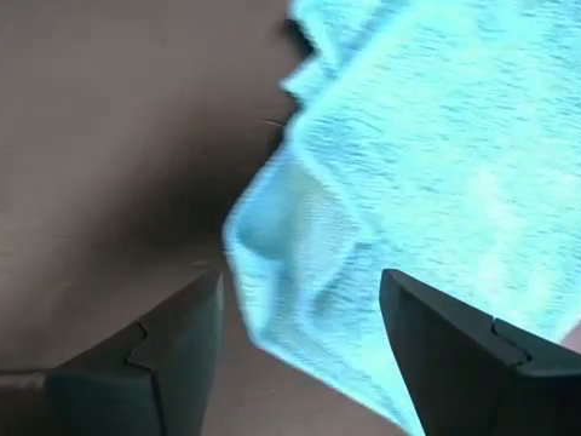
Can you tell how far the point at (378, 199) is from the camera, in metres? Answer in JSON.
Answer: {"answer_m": 0.156}
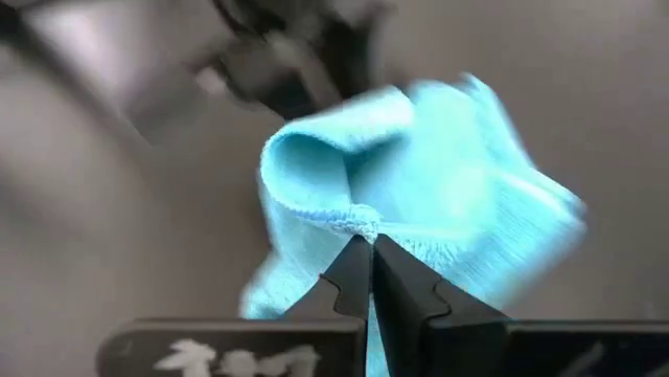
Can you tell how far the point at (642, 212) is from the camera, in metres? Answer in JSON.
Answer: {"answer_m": 0.168}
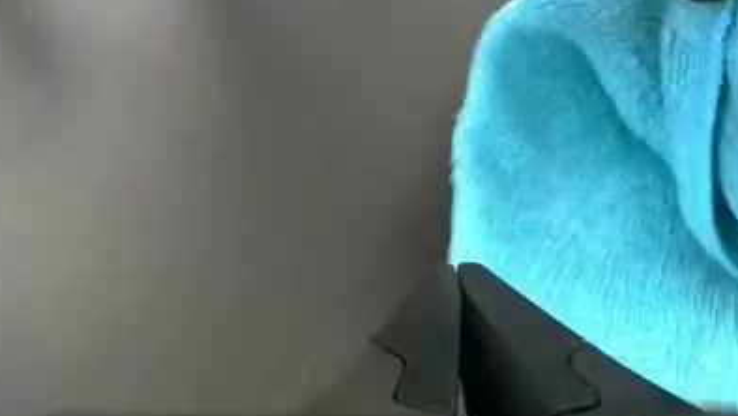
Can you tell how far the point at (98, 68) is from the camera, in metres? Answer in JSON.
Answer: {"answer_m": 0.274}
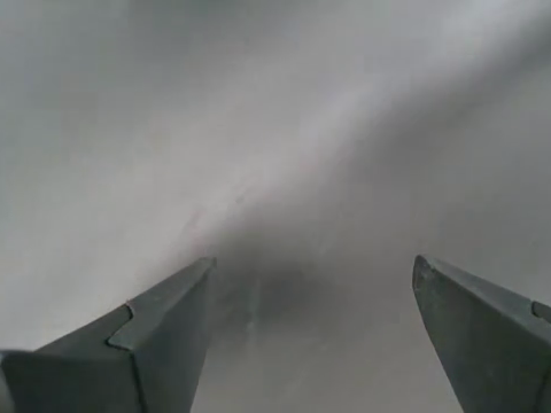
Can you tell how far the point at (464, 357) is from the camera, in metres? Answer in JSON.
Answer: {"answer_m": 0.082}
